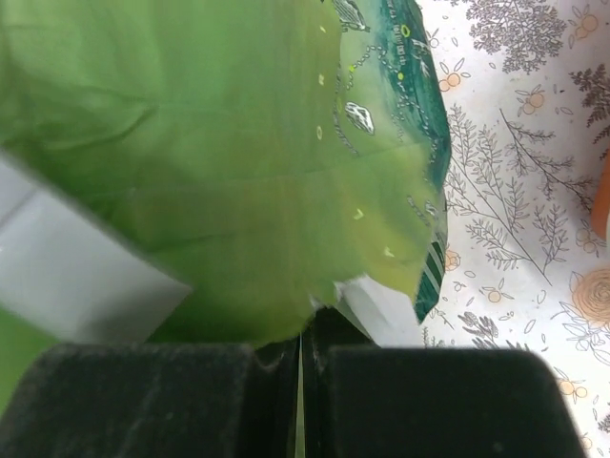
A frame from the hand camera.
closer to viewer point (488,60) vs point (405,34) = point (405,34)
d(point (534,333), point (532,23)) (metres) = 0.231
point-to-point distance point (405,34)–point (542,282) (metres) = 0.225
range to point (534,333) (metres) = 0.288
point (532,23) observed depth (metres) = 0.268
